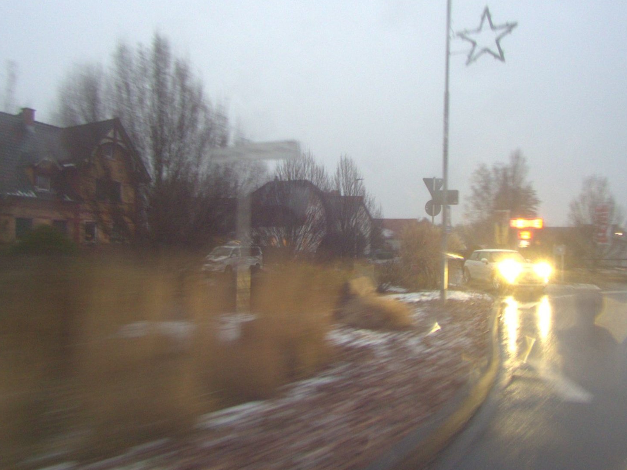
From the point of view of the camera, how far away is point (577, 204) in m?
26.5

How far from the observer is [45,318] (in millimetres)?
4902

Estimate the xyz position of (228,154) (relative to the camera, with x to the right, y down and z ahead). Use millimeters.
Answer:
(-1281, -1177, 6530)

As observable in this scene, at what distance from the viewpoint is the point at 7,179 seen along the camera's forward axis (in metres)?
11.2

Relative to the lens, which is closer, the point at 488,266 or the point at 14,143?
the point at 14,143

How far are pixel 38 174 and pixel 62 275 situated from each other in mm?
5371

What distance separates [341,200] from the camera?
26070 millimetres

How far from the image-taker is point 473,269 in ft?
56.0

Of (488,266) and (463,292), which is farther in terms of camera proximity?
(488,266)

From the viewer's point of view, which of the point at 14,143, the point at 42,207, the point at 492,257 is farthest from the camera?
the point at 492,257

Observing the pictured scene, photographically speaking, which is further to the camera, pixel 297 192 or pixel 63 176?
pixel 297 192

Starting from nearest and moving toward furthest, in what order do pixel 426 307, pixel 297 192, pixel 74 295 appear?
pixel 74 295
pixel 426 307
pixel 297 192

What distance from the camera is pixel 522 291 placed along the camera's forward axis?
568 inches

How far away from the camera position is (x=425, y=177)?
15.9m

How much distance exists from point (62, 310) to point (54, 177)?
663 centimetres

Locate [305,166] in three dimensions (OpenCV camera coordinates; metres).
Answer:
(-0.39, -3.48, 22.49)

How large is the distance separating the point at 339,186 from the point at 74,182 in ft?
57.6

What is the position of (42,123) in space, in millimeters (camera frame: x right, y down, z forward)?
(-6237, -2475, 9926)

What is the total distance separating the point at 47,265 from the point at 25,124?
6.28m

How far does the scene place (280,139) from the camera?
6.10 m

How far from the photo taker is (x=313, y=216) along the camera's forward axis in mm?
21446

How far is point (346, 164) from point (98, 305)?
77.3ft

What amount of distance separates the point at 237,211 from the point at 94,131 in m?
4.26
